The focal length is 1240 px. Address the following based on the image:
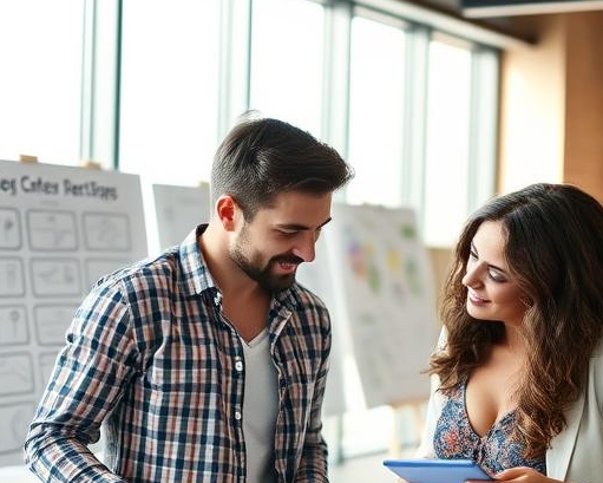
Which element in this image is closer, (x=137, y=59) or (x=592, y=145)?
(x=137, y=59)

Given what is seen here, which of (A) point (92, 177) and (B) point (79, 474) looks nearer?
(B) point (79, 474)

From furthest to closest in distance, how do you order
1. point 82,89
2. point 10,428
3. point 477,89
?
1. point 477,89
2. point 82,89
3. point 10,428

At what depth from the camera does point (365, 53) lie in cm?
738

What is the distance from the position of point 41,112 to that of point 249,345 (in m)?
3.19

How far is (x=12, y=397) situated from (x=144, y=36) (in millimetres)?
2365

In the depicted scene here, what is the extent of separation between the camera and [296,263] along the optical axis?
214 centimetres

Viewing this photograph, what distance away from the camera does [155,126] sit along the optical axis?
5728mm

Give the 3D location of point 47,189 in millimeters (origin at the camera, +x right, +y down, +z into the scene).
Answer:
(-814, -166, 4005)

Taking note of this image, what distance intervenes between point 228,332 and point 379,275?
377cm

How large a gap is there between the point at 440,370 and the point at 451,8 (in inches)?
231

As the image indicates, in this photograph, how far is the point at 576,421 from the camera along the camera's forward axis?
1905 mm

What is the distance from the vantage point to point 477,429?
2.03 meters

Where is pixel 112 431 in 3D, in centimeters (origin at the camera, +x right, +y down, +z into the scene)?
(-31, 32, 206)

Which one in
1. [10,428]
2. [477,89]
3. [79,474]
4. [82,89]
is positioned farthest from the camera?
[477,89]

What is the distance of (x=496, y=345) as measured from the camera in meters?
2.13

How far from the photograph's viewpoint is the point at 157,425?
6.59 feet

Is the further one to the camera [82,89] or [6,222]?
[82,89]

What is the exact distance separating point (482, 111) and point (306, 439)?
21.7 ft

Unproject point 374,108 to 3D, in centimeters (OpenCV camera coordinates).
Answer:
(44, -79, 744)

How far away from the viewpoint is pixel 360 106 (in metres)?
7.30

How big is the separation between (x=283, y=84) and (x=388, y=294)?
1448mm

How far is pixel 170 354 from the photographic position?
2013 millimetres
